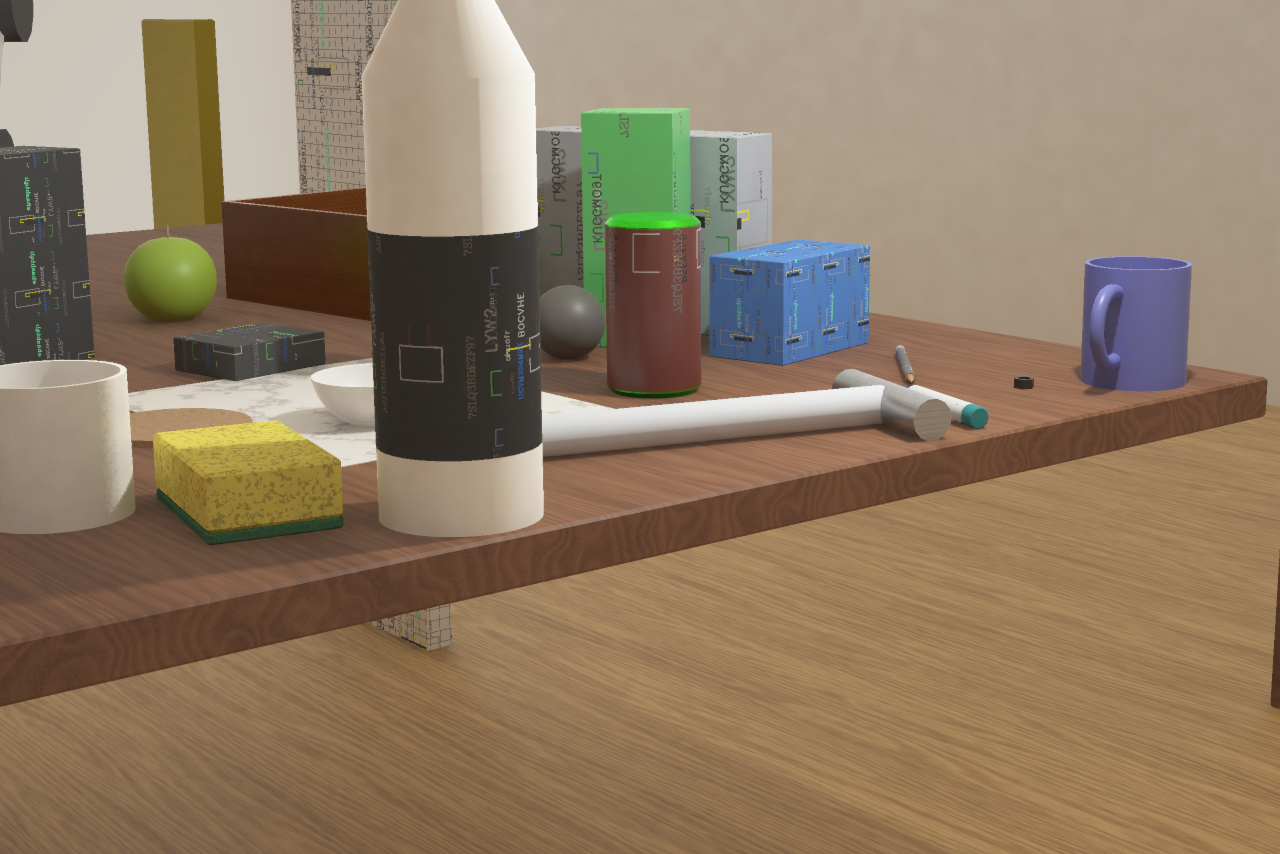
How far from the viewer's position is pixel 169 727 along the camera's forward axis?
2.532m

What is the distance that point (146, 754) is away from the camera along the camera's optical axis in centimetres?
244.2

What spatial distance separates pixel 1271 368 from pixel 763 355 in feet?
10.503

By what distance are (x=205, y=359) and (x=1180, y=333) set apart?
698mm

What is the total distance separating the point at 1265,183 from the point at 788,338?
3173 millimetres

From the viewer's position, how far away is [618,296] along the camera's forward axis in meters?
1.358

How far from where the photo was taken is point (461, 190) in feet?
3.229

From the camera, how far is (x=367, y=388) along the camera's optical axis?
1253mm

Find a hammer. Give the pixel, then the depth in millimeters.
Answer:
[749,417], 1227 millimeters

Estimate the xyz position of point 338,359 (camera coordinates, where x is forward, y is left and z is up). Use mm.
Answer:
(1526, 232, 52)

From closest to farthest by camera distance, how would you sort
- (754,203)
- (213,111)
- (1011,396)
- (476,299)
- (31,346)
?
1. (476,299)
2. (1011,396)
3. (31,346)
4. (754,203)
5. (213,111)

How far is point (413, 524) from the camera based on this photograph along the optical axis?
1.025m

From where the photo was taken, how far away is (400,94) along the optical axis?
3.209ft

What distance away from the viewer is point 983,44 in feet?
16.129

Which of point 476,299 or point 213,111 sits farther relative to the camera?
point 213,111

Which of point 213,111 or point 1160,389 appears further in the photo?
point 213,111

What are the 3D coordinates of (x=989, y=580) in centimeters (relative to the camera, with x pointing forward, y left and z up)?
(312.8, -55.0, -24.2)

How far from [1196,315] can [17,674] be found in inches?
157.65

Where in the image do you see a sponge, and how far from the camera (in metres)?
(248, 481), 1.012 metres
